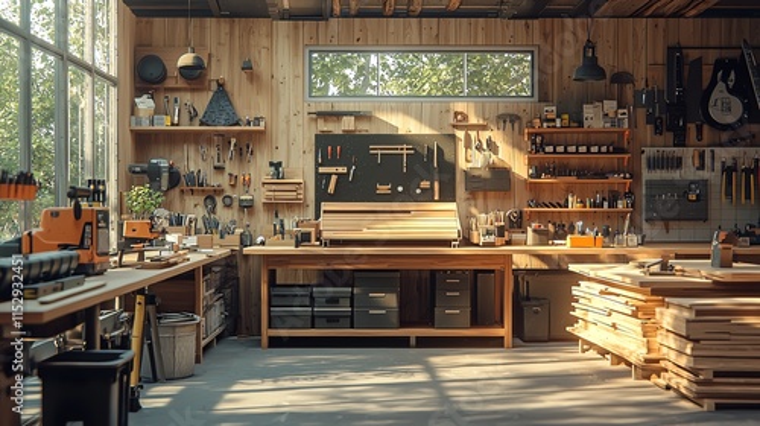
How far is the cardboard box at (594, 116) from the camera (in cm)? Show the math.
Edge pixels: (594, 102), (594, 128)
Physical span: about 28.3 cm
Span in the image = 128 - 102 = 26 px
Focal length: about 830 px
Depth = focal length * physical span / span in the image = 830 * 28.3 / 26 = 903.4 cm
